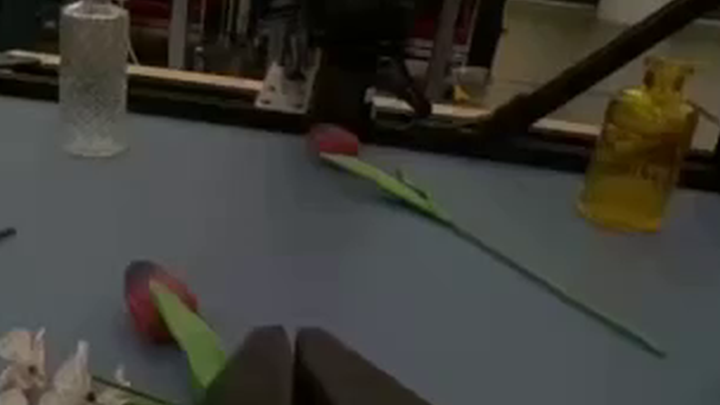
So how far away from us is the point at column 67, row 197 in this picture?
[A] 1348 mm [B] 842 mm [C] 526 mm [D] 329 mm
C
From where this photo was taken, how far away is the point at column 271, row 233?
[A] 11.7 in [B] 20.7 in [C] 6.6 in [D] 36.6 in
B
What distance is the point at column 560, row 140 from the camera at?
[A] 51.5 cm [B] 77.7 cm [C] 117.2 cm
B
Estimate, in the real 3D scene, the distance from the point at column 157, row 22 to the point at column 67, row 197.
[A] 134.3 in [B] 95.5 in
A
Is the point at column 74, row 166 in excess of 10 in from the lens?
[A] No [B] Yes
B
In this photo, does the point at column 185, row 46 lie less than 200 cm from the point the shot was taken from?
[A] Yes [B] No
B
